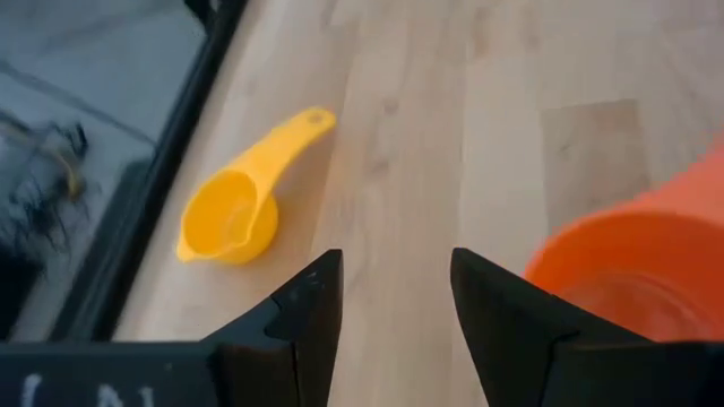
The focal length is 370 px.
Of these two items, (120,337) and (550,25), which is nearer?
(550,25)

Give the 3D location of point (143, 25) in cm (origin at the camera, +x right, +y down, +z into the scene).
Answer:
(-161.8, -132.4, 264.5)

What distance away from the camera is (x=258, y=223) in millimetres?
235

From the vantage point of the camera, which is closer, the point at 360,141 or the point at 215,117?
the point at 360,141

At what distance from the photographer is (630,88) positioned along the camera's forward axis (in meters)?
0.20

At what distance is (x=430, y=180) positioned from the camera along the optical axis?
228 mm

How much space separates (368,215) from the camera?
0.768 ft

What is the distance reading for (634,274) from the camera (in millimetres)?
164

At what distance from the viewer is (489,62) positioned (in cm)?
24.9

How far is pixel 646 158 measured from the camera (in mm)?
183

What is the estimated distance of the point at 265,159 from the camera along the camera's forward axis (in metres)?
0.24

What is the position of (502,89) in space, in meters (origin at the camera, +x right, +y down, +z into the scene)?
(0.089, -0.075, 0.235)

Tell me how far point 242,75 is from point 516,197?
28.8cm

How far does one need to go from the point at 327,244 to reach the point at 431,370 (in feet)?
0.32

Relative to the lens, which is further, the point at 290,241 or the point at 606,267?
the point at 290,241

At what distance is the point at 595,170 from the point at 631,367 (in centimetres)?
17.6

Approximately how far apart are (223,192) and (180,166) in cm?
10.9
